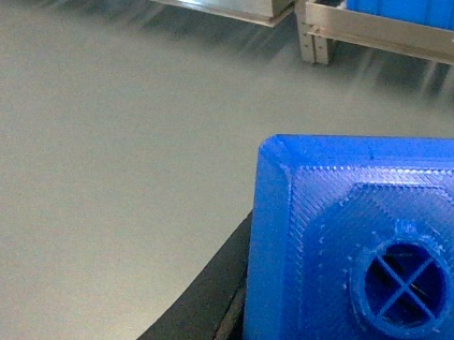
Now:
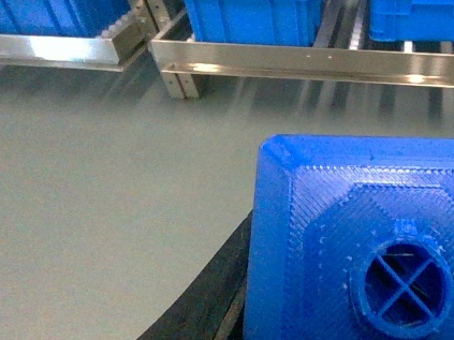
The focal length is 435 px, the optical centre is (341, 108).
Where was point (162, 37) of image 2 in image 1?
[316, 1]
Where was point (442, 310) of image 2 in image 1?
on the gripper
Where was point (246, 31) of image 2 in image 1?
[397, 7]
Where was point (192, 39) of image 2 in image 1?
[343, 7]
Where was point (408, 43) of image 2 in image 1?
out of view
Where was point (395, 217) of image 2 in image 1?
moved
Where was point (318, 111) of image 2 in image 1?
[441, 95]
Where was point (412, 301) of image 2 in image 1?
on the gripper
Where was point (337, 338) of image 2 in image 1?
on the gripper
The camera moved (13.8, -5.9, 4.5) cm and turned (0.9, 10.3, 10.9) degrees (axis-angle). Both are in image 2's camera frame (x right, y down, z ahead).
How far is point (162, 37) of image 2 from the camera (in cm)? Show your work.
Match in image 1: (316, 1)
Lens distortion: small
Without the rotation = (316, 1) rotated by (-0.9, -10.3, -10.9) degrees = (217, 19)
Shift in x = 217 - 162 = 55 px
Pixels from centre = 217 - 341 = -124 px
Depth = (focal length * move right - pixels from centre * move ahead) / shift = (435 * 13.8 - (-124) * 4.5) / 55 = (6003 - (-558)) / 55 = 6561 / 55 = 119.3 cm
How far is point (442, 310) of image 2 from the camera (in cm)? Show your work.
Match in image 1: it moves with the camera, so can't triangulate
Depth: about 6.2 cm
